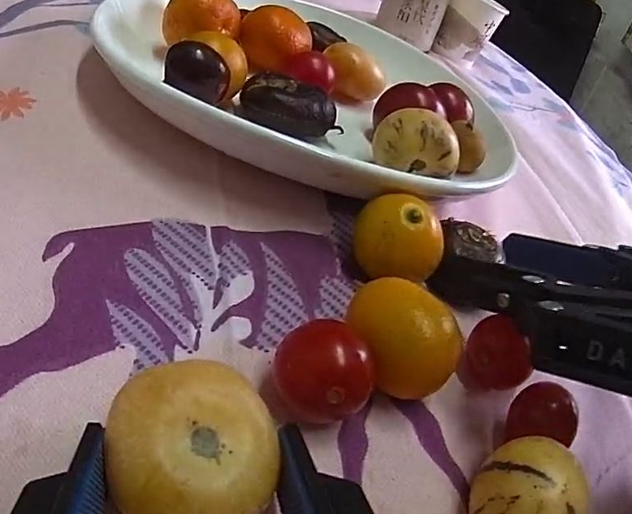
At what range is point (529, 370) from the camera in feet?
0.563

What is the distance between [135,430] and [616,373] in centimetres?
13.1

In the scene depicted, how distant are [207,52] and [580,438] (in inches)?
8.77

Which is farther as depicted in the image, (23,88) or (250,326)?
(23,88)

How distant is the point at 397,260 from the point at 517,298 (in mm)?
46

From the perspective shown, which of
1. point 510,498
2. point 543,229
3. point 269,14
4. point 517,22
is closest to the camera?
point 510,498

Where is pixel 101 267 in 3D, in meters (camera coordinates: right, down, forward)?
(-0.071, 0.003, 0.155)

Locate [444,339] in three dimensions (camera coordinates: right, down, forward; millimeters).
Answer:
(40, 24, 149)

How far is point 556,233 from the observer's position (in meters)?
0.297

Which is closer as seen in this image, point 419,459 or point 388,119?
point 419,459

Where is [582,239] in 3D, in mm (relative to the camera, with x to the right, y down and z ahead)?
(188, -17, 313)

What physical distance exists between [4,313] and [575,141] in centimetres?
48.9

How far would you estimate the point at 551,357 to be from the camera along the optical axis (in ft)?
0.448

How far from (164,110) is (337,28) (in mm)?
230

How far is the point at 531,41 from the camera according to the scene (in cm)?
131.5

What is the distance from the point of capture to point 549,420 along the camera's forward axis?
152 mm

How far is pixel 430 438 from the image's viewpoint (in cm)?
15.6

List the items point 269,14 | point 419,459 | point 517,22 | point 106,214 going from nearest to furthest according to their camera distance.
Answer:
point 419,459 → point 106,214 → point 269,14 → point 517,22

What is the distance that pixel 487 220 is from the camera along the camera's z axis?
275 mm

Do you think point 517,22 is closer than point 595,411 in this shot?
No

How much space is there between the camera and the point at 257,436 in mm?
103

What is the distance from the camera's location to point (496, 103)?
43.6 cm

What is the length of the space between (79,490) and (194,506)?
24 mm
